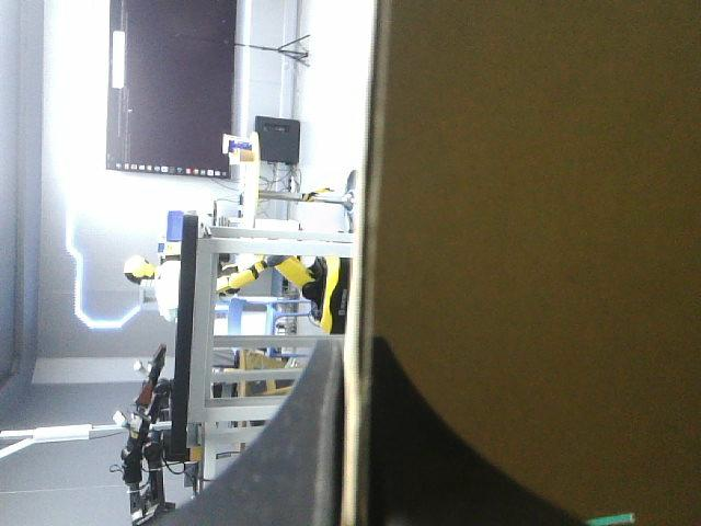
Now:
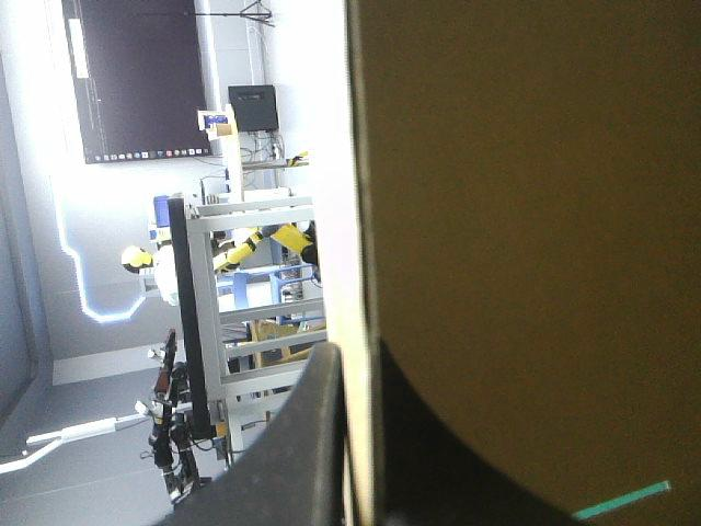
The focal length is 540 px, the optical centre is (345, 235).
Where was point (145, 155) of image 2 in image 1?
[164, 169]
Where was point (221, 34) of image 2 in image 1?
[257, 66]
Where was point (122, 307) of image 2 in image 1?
[116, 315]
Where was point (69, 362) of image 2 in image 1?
[53, 362]
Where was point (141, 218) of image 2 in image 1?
[150, 230]
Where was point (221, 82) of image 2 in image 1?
[250, 111]
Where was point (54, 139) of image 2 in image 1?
[79, 141]
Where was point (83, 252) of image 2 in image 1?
[87, 255]
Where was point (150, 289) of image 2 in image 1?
[148, 302]
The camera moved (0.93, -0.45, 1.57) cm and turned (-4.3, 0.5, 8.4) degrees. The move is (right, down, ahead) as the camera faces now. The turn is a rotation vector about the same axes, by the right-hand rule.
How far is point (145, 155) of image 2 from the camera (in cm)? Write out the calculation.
In image 1: (164, 169)
Lens distortion: small
Without the rotation = (164, 169) rotated by (4.3, -0.5, -8.4) degrees = (146, 155)
Parallax in x = 146 - 145 = 1 px, too small to triangulate
Estimated depth ≈ 645.4 cm
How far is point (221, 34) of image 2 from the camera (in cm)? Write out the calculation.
In image 1: (257, 66)
Lens distortion: small
Without the rotation = (257, 66) rotated by (4.3, -0.5, -8.4) degrees = (222, 36)
Parallax in y = 36 - 34 = 2 px, too small to triangulate
Estimated depth ≈ 648.1 cm
